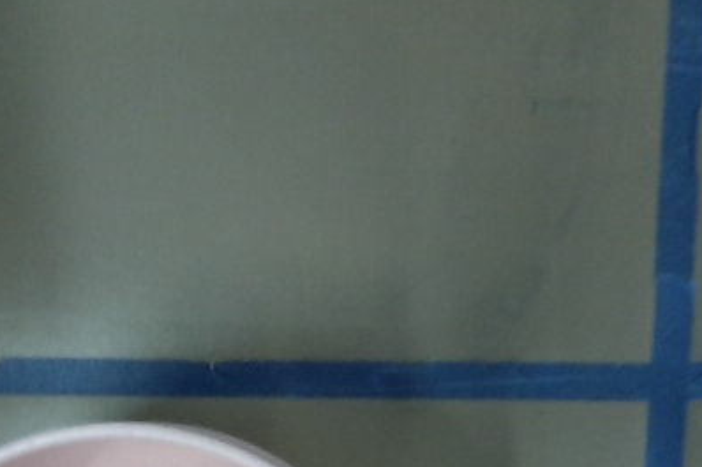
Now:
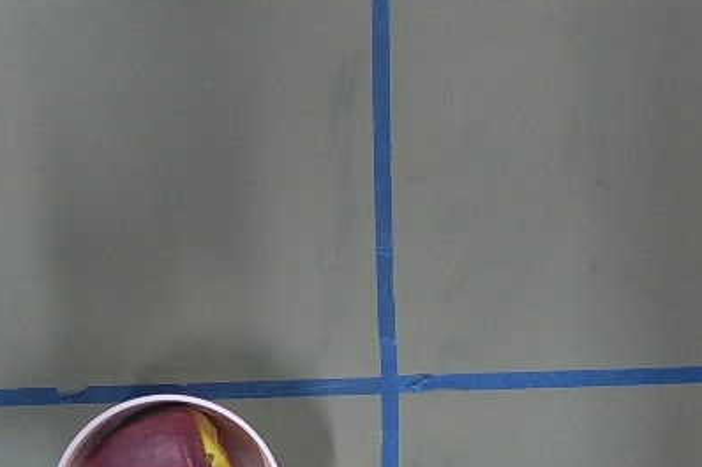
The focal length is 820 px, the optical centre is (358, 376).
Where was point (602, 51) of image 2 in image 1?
out of view
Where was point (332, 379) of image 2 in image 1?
[539, 365]
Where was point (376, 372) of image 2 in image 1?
[642, 353]
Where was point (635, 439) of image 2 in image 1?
out of view
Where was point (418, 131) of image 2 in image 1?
out of view
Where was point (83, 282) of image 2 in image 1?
out of view
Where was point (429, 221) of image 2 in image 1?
out of view
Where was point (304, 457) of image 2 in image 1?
out of view
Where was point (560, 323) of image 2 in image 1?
out of view
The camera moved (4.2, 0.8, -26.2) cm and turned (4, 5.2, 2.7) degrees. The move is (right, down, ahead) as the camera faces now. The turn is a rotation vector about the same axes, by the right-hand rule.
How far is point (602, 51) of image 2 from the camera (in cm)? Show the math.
In image 1: out of view, so can't triangulate
Depth ~ 47.2 cm
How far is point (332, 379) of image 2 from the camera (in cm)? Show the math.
In image 1: (539, 365)
Lens distortion: small
Without the rotation = (539, 365) rotated by (-4, -5.2, -2.7) degrees = (463, 415)
Parallax in x = 463 - 332 = 131 px
Pixels from centre = 463 - 358 = 105 px
Depth = (focal length * move right - pixels from centre * move ahead) / parallax = (820 * 4.2 - 105 * (-26.2)) / 131 = (3444 - (-2751)) / 131 = 6195 / 131 = 47.3 cm
